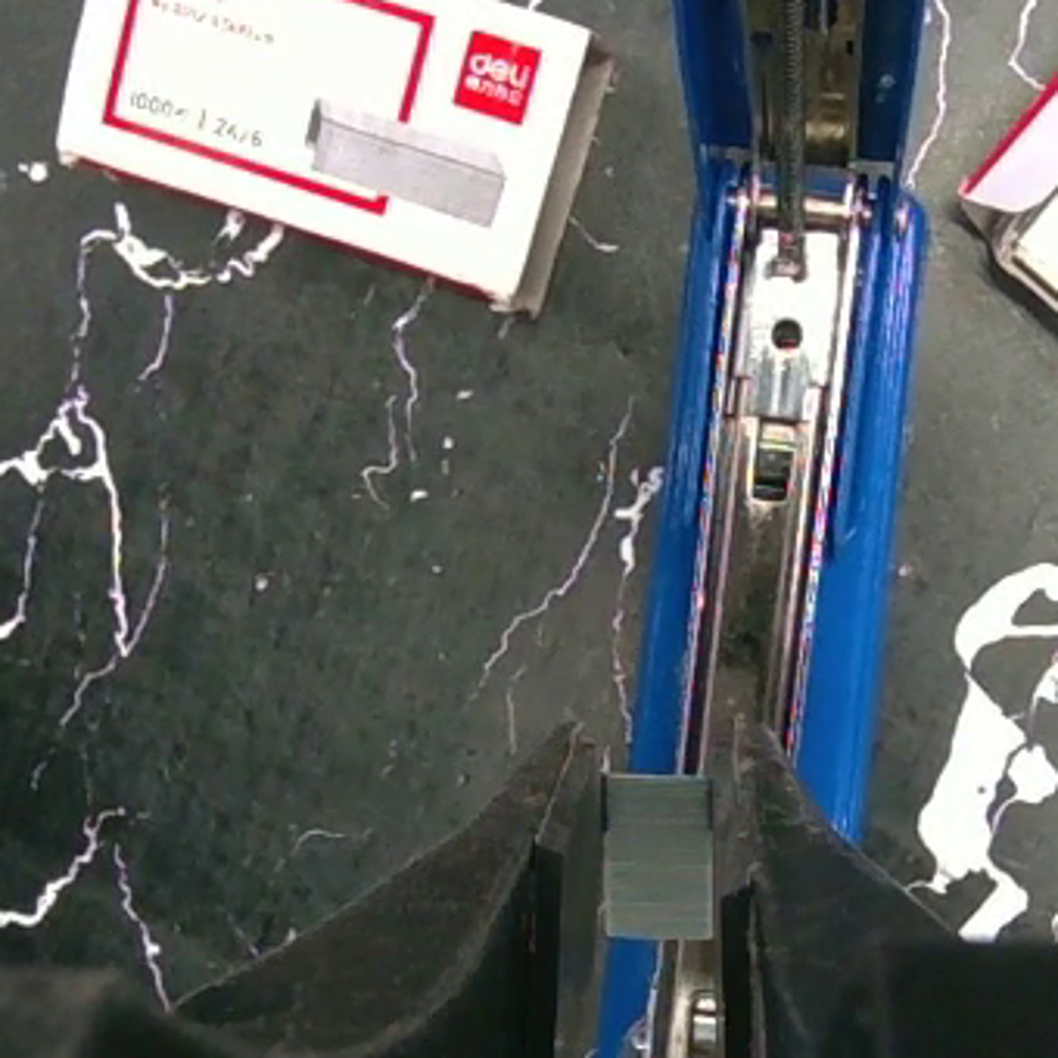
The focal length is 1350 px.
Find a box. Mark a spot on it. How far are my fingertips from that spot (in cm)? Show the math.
Where the fingertips would meet: at (652, 756), depth: about 14.9 cm
Box: at (306, 85), depth: about 17.9 cm
Ahead = object depth - fingertip depth = 17.9 - 14.9 = 3.0 cm
Right of the fingertips: about -4.8 cm
Down from the fingertips: about -8.6 cm
Total distance = sqrt(ahead^2 + right^2 + down^2) = sqrt(3.0^2 + (-4.8)^2 + (-8.6)^2) = 10.3 cm
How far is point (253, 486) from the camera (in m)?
0.207
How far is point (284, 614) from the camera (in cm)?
21.0
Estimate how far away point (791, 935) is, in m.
0.086
